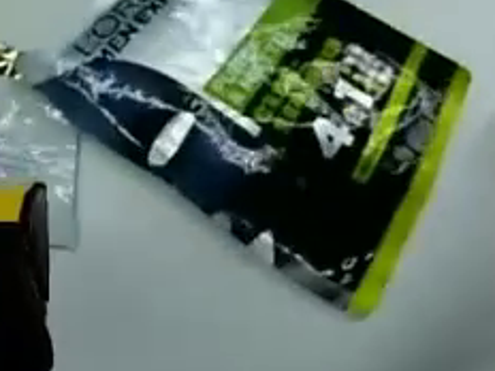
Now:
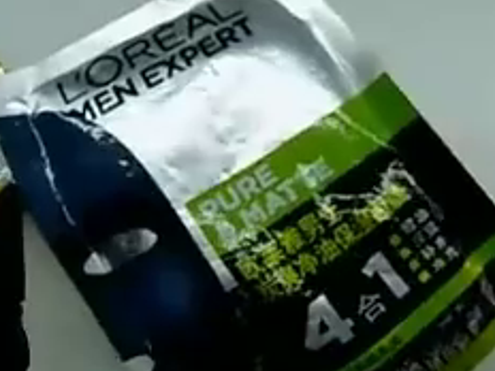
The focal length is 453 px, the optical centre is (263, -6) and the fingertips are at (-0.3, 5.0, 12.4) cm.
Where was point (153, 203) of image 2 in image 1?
[180, 95]
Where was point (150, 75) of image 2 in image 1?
[141, 17]
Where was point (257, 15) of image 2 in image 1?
out of view
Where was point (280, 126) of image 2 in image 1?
[242, 22]
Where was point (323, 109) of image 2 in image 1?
[265, 5]
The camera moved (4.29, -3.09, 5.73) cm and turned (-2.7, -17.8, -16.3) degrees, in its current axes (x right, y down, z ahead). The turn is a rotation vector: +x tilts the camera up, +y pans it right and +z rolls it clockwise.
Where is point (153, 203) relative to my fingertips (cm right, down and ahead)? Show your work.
In image 1: (180, 95)
Lens distortion: noticeable, but triangulation still works here
Corrected for the turn = (180, 95) rotated by (2.7, 17.8, 16.3) degrees = (299, 65)
Shift in x = 299 - 153 = 146 px
Pixels from centre = 299 - 263 = 36 px
Depth = (focal length · move right - pixels from centre · move ahead) / shift = (453 · 4.29 - 36 · 5.73) / 146 = (1943.37 - 206.28) / 146 = 1737.09 / 146 = 11.9 cm
Right of the camera ≈ -3.2 cm
Down from the camera ≈ 6.2 cm
Offset = (right, down, depth) - fingertips = (-3.2, 6.2, 11.9) - (-0.3, 5.0, 12.4) = (-2.9, 1.2, -0.5) cm
Would the fingertips close on that exact spot? maybe
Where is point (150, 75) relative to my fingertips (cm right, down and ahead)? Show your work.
In image 1: (141, 17)
Lens distortion: small
Corrected for the turn = (141, 17) rotated by (2.7, 17.8, 16.3) degrees = (284, -19)
Shift in x = 284 - 150 = 134 px
Pixels from centre = 284 - 263 = 21 px
Depth = (focal length · move right - pixels from centre · move ahead) / shift = (453 · 4.29 - 21 · 5.73) / 134 = (1943.37 - 120.33) / 134 = 1823.04 / 134 = 13.6 cm
Right of the camera = (x - centre x) · depth / focal length = (150 - 263) · 13.6 / 453 = -3.4 cm
Down from the camera = (y - centre y) · depth / focal length = (75 - (-6)) · 13.6 / 453 = 2.4 cm
Offset = (right, down, depth) - fingertips = (-3.4, 2.4, 13.6) - (-0.3, 5.0, 12.4) = (-3.1, -2.6, 1.2) cm
Would the fingertips close on that exact spot? no
